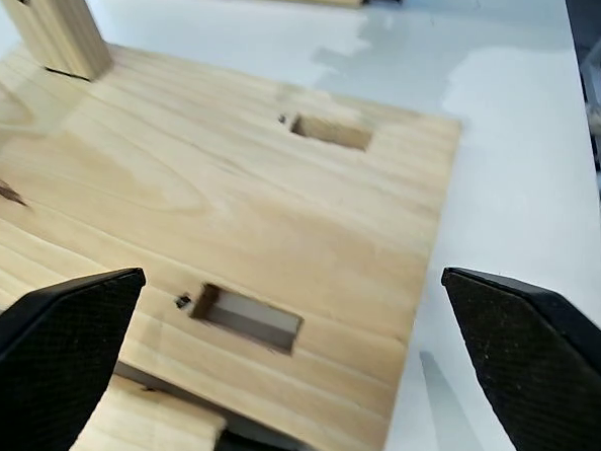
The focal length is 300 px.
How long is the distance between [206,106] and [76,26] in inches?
3.42

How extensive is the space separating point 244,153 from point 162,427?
116 millimetres

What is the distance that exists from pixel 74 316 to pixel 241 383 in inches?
2.07

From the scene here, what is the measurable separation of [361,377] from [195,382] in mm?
53

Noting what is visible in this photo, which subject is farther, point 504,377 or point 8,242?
point 8,242

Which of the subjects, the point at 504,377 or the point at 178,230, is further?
the point at 178,230

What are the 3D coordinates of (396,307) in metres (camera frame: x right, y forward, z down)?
(0.034, 0.108, 0.030)

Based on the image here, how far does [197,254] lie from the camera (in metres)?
0.111

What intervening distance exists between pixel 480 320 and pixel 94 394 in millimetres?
100

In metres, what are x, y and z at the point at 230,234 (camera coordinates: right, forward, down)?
(-0.029, 0.124, 0.004)

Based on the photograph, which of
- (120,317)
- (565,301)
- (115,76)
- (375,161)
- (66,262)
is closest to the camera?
(565,301)

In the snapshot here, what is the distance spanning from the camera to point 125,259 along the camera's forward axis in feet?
0.372

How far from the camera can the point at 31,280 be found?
117 millimetres

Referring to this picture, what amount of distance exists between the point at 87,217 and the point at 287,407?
11.4cm

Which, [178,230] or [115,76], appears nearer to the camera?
[178,230]

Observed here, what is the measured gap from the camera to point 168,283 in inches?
4.18

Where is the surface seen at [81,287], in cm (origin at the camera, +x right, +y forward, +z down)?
(-5.1, 7.0, 1.4)

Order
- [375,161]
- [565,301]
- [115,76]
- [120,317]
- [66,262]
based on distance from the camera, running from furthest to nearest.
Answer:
[115,76]
[375,161]
[66,262]
[120,317]
[565,301]

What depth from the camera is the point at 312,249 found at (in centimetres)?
12.1

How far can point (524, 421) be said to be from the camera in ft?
0.204

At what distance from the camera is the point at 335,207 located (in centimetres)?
13.2

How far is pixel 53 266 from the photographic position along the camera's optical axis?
11.4 centimetres

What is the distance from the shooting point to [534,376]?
0.199ft
